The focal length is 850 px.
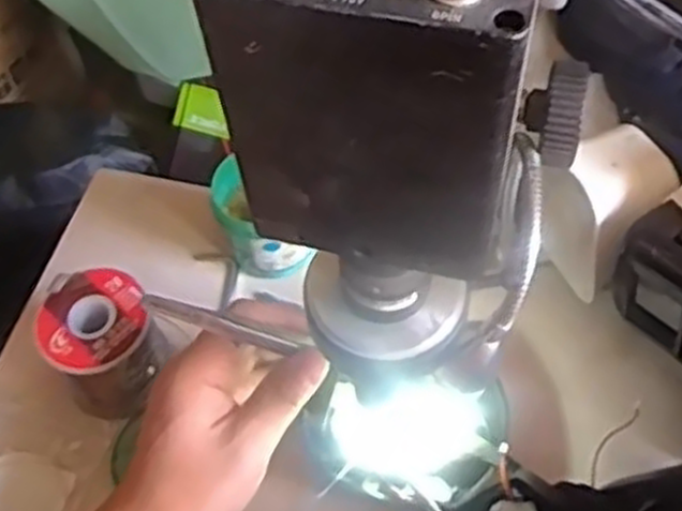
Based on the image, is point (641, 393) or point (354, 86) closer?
point (354, 86)

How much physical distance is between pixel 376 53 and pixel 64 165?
0.716 metres

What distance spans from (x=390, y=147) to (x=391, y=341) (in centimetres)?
11.6

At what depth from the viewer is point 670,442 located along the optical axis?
0.475 m

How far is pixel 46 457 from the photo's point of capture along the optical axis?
19.79 inches

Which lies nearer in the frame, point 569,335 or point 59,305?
point 59,305

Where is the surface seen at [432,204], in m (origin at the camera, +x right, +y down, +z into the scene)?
(0.022, -0.012, 0.202)

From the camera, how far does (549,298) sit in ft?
1.785

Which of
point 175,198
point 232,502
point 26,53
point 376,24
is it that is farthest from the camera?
point 26,53

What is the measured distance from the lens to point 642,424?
1.598 feet

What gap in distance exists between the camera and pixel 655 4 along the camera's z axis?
0.402 feet

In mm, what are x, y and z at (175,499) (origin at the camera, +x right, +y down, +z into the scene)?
(-76, 112, 400)

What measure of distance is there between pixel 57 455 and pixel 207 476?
145mm

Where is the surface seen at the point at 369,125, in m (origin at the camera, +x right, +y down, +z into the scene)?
(0.006, -0.028, 0.181)

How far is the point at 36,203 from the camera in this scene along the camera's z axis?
2.660ft

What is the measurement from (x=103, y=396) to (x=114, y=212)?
13.9cm

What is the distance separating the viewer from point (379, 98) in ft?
0.561

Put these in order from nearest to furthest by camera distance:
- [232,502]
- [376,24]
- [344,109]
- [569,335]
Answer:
1. [376,24]
2. [344,109]
3. [232,502]
4. [569,335]

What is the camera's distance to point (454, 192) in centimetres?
19.5

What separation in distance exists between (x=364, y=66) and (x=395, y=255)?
0.246 feet

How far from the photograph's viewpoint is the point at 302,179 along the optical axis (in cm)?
20.7

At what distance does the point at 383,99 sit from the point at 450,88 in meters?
0.015
